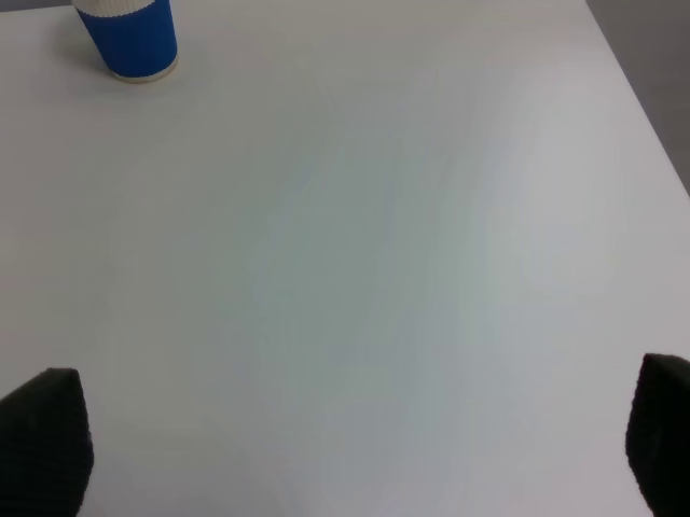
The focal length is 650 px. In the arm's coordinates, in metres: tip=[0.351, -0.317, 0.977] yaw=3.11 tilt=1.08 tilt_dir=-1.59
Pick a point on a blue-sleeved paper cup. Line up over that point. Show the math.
Blue-sleeved paper cup: at (129, 38)
Going straight down, the gripper lands: below the image
Offset right in the image ~ -0.160 m
Offset up in the image ~ 0.373 m
Image right, in the arm's axes = (cos(yaw), sin(yaw)) = (cos(3.11), sin(3.11)) = (-1.000, 0.032)
Image up, in the arm's axes = (-sin(yaw), cos(yaw)) = (-0.032, -1.000)
Move = offset right * image right + offset up * image up = -0.160 * (-1.000, 0.032) + 0.373 * (-0.032, -1.000) = (0.148, -0.378) m
New position = tip + move = (0.351, -0.317) + (0.148, -0.378) = (0.499, -0.695) m
Distance to move = sqrt(0.148**2 + (-0.378)**2) = 0.406 m
Lined up before the move (within 0.02 m)? 0.406 >= 0.02, so no
